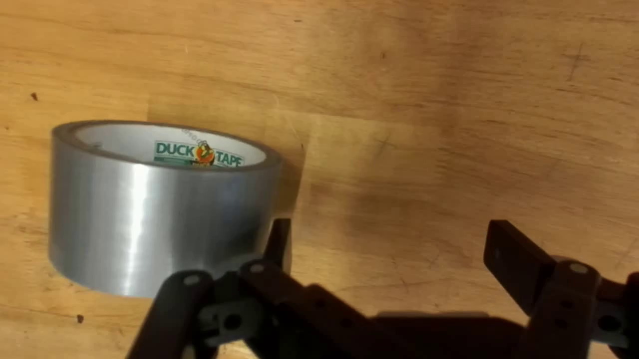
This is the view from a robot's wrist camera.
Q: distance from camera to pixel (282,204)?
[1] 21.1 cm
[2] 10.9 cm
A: 1
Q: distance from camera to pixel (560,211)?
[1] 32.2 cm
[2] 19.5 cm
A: 2
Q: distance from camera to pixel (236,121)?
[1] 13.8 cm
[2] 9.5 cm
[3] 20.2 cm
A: 3
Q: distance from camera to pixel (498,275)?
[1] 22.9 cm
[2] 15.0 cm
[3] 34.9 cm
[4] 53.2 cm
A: 2
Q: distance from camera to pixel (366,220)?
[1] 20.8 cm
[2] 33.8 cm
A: 1
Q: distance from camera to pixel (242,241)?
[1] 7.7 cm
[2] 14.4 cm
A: 2
